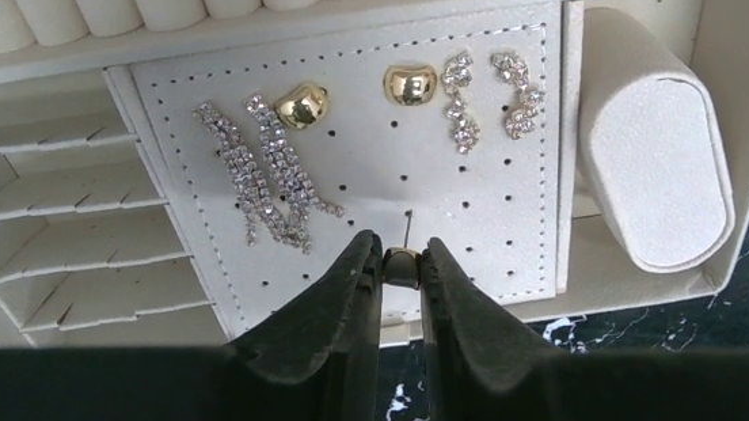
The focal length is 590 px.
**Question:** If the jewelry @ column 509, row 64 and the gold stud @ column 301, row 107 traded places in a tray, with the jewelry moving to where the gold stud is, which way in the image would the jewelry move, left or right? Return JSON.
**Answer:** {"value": "left"}

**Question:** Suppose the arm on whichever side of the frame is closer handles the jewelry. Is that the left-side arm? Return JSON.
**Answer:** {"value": "no"}

